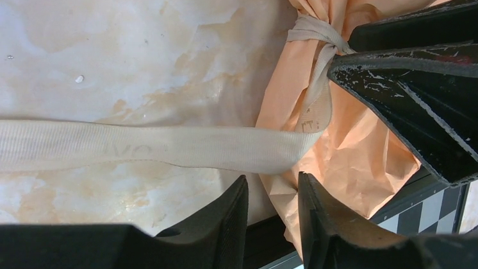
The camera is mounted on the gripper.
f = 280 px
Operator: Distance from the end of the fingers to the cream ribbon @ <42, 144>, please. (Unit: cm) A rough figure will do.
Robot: roughly 11 cm
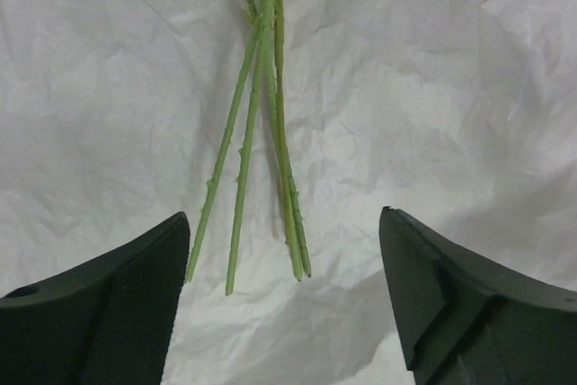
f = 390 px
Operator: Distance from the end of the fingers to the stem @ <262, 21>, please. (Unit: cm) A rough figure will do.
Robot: roughly 14 cm
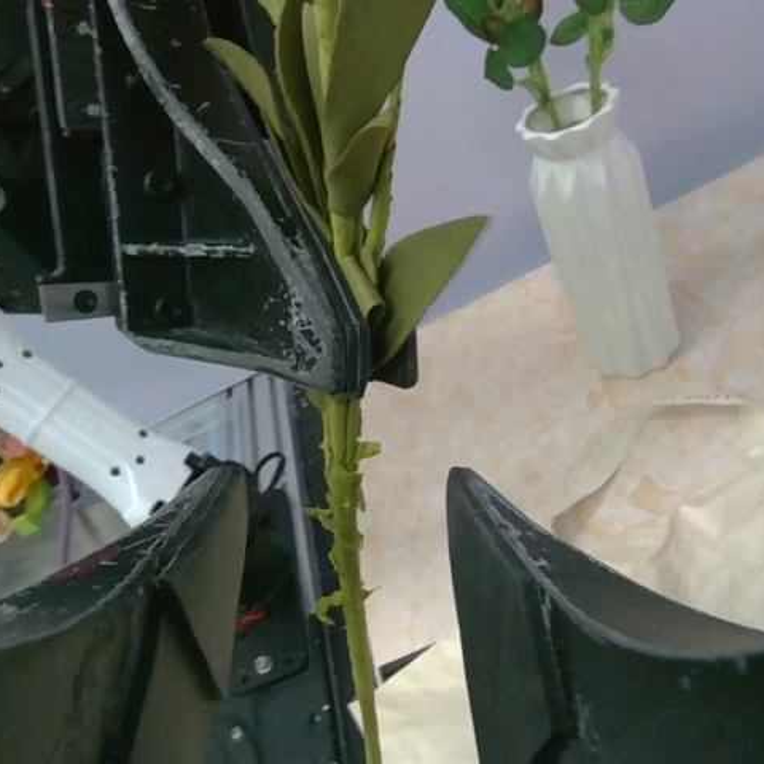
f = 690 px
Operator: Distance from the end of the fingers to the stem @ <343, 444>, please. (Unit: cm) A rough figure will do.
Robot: roughly 2 cm
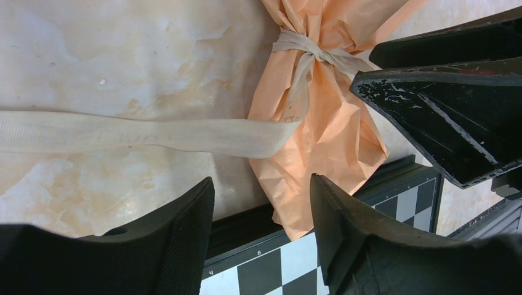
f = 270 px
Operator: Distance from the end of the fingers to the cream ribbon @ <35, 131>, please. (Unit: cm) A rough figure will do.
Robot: roughly 12 cm
